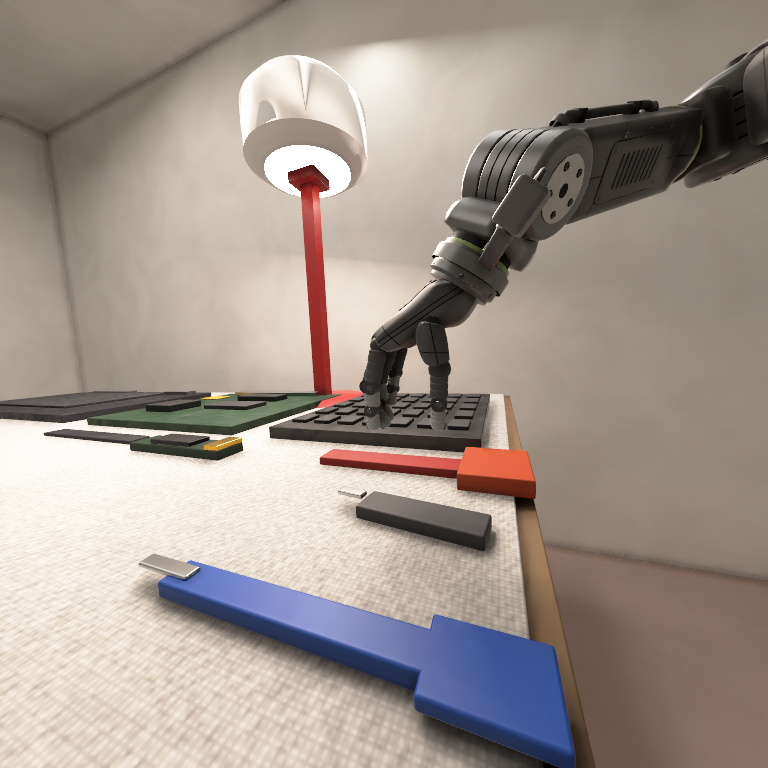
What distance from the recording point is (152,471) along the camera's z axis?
44.2 centimetres

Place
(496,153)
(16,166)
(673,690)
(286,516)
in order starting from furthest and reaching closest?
(16,166), (673,690), (286,516), (496,153)

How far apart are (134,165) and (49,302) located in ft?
4.183

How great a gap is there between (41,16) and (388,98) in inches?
72.63

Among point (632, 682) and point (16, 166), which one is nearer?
point (632, 682)

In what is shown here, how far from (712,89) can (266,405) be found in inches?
37.38

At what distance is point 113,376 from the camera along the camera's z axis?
7.667 ft

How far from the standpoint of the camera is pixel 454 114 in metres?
1.288

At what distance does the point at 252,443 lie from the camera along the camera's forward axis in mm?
566

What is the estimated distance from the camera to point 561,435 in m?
1.278

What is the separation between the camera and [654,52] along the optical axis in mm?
1045

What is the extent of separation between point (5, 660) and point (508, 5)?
204.6 centimetres

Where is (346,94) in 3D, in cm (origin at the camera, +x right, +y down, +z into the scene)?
(-10.9, -83.9, 87.1)

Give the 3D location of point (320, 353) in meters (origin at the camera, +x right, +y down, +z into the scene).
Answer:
(-0.222, -0.106, 1.049)

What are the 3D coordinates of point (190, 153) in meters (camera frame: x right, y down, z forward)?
(-1.174, -1.399, 1.824)

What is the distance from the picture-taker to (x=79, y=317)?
2.410 metres

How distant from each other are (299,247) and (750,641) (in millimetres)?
2265

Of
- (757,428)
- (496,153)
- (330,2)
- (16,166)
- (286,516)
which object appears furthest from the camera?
(16,166)

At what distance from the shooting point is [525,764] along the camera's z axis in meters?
0.114

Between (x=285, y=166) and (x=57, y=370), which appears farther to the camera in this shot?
(x=57, y=370)

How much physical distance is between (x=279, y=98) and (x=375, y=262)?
0.737m

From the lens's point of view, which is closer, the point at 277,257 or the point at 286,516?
the point at 286,516

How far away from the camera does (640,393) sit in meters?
1.165
